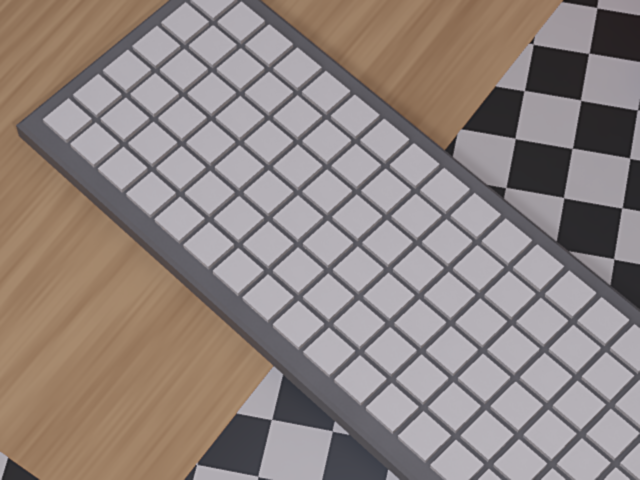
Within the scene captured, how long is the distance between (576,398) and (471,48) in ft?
0.645

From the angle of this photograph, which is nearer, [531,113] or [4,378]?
[4,378]

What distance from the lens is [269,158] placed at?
91.8 centimetres

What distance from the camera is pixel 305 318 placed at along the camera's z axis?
2.884 feet

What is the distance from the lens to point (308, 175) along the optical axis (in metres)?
0.913

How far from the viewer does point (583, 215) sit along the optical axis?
922mm

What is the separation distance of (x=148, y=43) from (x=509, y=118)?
175mm

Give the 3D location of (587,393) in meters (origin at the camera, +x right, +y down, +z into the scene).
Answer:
(0.116, 0.066, 0.861)

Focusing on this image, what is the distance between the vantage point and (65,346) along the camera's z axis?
89.3cm

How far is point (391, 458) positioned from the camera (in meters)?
0.851

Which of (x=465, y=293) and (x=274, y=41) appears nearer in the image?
(x=465, y=293)

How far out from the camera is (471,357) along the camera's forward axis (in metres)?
0.872

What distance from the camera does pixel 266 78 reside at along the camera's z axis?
93.8 cm

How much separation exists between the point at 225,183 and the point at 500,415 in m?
0.168

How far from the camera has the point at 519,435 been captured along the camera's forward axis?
2.805ft

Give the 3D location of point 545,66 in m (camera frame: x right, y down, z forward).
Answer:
(0.109, -0.084, 0.961)

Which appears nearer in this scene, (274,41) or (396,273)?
(396,273)

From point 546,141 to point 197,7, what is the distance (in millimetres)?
180

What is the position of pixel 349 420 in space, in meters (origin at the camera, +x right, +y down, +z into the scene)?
(0.013, 0.078, 0.860)

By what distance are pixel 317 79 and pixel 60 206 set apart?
0.440 ft

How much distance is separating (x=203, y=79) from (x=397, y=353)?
170mm
